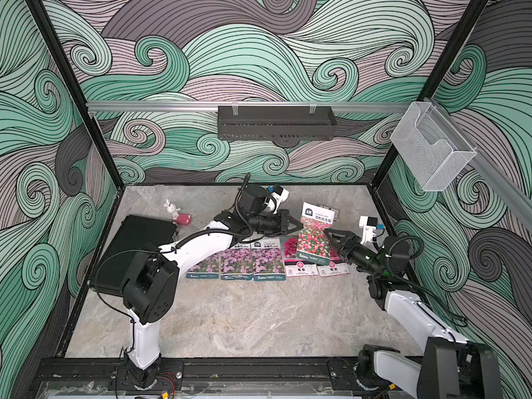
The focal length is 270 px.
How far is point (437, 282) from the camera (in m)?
0.90
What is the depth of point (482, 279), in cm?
74.4
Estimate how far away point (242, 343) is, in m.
0.81
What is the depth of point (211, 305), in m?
0.88
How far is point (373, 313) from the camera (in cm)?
86.0
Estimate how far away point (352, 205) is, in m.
1.16
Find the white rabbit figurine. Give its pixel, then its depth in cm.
(172, 208), 104.7 cm
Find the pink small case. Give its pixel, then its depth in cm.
(182, 218), 110.2 cm
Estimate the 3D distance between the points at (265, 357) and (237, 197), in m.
0.48
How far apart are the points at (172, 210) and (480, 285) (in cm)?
99.8
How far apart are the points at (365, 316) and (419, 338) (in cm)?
38.2
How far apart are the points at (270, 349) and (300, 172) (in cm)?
75.3
